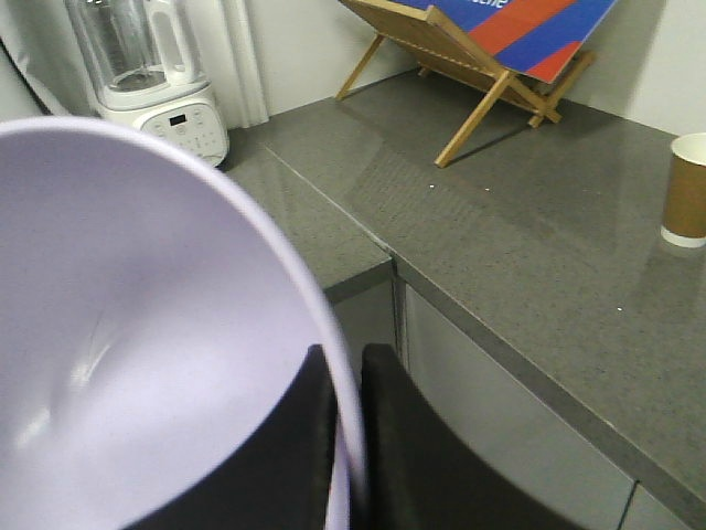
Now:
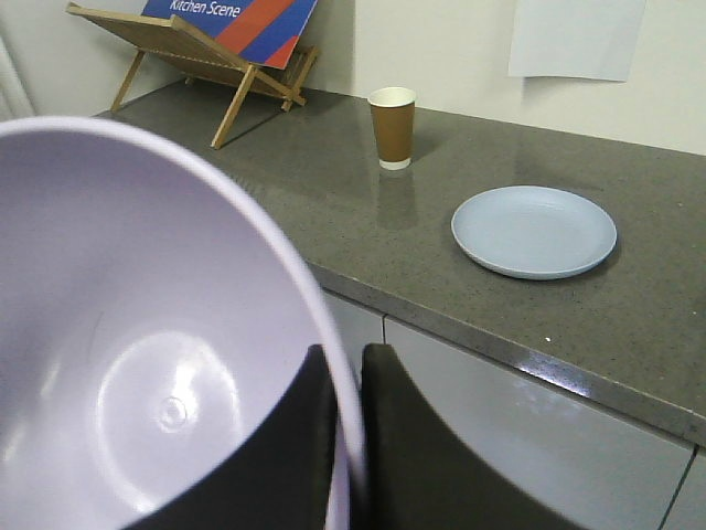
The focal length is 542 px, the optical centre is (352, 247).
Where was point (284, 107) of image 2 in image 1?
[531, 123]
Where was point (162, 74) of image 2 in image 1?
[396, 61]
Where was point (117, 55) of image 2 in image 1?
[354, 37]
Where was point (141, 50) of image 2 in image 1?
[381, 35]
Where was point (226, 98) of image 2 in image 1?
[463, 101]
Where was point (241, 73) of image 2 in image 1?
[491, 79]
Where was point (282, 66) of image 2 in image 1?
[549, 80]
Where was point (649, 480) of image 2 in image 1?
out of view
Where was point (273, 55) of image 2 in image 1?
[538, 64]
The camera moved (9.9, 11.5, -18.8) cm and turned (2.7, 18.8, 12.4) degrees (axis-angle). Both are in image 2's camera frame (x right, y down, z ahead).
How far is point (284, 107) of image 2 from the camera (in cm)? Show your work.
In image 1: (531, 123)
Lens distortion: small
Without the rotation = (531, 123) rotated by (-2.7, -18.8, -12.4) degrees = (321, 139)
Disparity in x = 321 - 284 = 37 px
Pixels from centre = 321 - 352 = -31 px
Depth = (focal length * move right - pixels from centre * move ahead) / disparity = (542 * 9.9 - (-31) * (-18.8)) / 37 = (5365.8 - 582.8) / 37 = 4783 / 37 = 129.3 cm
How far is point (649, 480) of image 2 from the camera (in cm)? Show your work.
In image 1: out of view, so can't triangulate
Estimated depth ~ 64.0 cm
